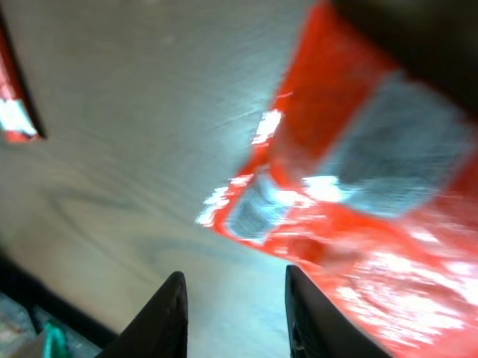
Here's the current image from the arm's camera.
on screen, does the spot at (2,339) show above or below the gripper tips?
Below
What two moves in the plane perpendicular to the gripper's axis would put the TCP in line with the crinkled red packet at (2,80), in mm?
Left by 140mm, up by 44mm
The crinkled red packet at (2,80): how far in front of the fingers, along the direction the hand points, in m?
0.132m
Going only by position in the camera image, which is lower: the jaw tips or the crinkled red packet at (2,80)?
The jaw tips
